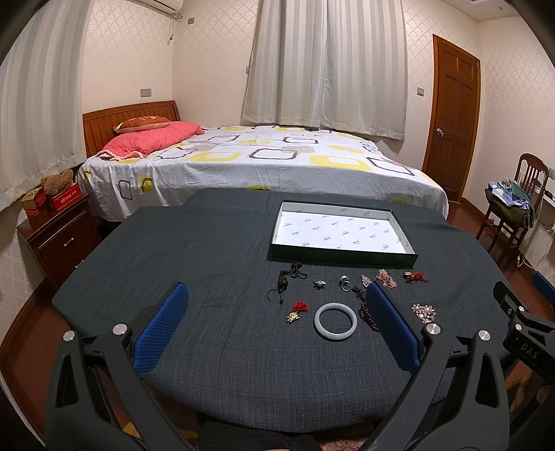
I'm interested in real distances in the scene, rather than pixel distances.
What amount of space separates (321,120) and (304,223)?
68.13 inches

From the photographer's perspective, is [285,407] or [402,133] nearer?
[285,407]

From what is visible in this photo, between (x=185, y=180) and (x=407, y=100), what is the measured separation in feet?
7.360

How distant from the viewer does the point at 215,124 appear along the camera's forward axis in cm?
208.7

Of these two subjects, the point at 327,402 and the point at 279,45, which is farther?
the point at 279,45

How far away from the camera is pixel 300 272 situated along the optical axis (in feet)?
1.324

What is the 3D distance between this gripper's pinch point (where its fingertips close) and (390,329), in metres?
0.075

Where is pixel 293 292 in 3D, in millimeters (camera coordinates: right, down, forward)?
(29, 119, 361)

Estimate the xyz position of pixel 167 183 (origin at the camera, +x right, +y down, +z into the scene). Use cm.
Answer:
(-49.0, -18.2, 85.9)

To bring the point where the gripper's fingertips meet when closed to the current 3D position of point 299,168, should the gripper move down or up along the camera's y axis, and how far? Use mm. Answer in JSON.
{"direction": "up", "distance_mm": 248}

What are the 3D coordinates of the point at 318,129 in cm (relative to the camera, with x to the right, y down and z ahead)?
(41.0, -94.2, 195.5)

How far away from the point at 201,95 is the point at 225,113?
368 mm

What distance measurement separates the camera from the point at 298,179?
79.7cm

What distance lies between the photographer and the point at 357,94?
1.671 metres

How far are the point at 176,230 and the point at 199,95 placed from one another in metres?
2.089

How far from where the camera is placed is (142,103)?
145.6 centimetres

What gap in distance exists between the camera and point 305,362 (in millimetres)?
248

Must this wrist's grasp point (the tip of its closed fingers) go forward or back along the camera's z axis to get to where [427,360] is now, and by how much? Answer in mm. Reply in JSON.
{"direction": "back", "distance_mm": 85}

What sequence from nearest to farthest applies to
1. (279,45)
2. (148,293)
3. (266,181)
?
(148,293) < (266,181) < (279,45)

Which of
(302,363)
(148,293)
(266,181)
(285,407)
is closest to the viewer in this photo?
(285,407)

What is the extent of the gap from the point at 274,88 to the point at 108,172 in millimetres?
1667

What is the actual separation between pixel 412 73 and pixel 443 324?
7.966ft

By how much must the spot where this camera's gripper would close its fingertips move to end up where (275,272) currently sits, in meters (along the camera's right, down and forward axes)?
(-0.003, 0.058, 0.271)

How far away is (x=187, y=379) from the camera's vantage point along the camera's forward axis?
21.0 cm

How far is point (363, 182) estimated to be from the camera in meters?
0.766

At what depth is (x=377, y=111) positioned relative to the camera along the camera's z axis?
1.739 m

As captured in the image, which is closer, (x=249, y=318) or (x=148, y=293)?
(x=249, y=318)
